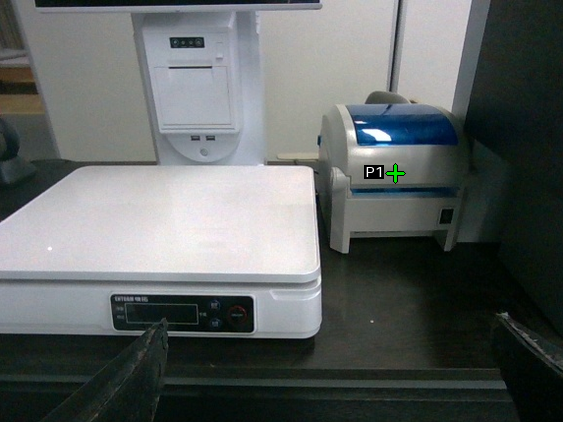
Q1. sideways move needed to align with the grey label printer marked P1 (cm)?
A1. 11.5 cm to the right

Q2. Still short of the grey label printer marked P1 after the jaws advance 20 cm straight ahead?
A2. yes

